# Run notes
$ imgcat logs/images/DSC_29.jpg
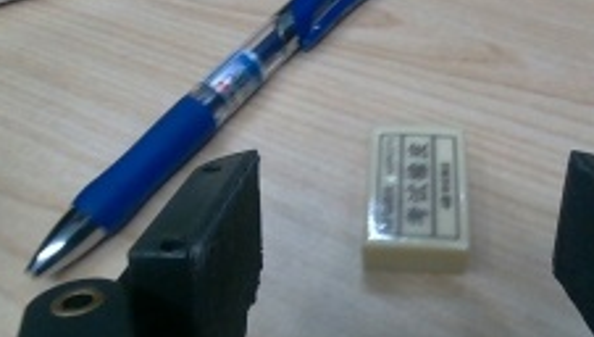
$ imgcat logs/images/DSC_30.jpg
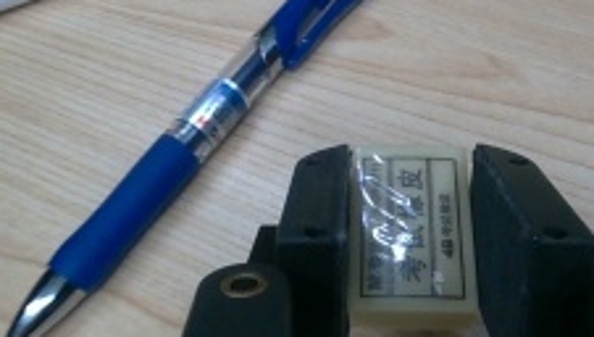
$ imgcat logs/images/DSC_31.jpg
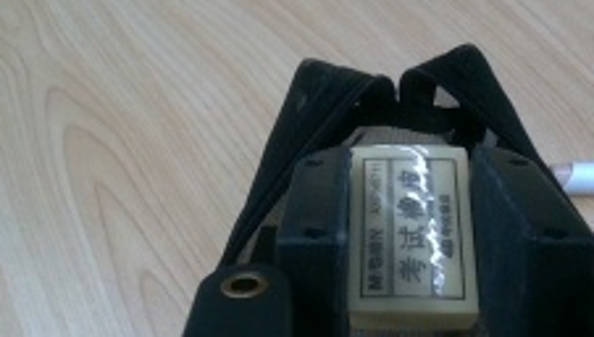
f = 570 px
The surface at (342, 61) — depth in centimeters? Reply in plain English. The estimated depth of the surface at (342, 61) from the camera is 27.0 centimeters.
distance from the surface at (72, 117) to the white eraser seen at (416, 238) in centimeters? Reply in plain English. In the real scene, the surface at (72, 117) and the white eraser seen at (416, 238) are separated by 22.1 centimeters, point to point.
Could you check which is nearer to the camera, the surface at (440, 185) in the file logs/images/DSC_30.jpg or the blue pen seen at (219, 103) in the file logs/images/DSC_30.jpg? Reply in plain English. Between the blue pen seen at (219, 103) in the file logs/images/DSC_30.jpg and the surface at (440, 185) in the file logs/images/DSC_30.jpg, the nearer to the camera turns out to be the surface at (440, 185) in the file logs/images/DSC_30.jpg.
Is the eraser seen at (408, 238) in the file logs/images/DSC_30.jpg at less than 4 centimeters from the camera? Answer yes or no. No
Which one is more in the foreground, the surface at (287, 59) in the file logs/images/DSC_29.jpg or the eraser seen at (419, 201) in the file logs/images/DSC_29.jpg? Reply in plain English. Checking the surface at (287, 59) in the file logs/images/DSC_29.jpg against the eraser seen at (419, 201) in the file logs/images/DSC_29.jpg, the one with less depth is the eraser seen at (419, 201) in the file logs/images/DSC_29.jpg.
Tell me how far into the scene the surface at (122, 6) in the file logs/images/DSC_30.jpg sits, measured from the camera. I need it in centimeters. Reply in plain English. The range from the camera to the surface at (122, 6) in the file logs/images/DSC_30.jpg is 18.0 centimeters.
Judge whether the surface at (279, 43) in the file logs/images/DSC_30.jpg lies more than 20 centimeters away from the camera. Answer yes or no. No
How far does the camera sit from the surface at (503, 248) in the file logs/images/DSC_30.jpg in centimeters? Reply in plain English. Measured from the camera, the surface at (503, 248) in the file logs/images/DSC_30.jpg is 7.9 centimeters away.
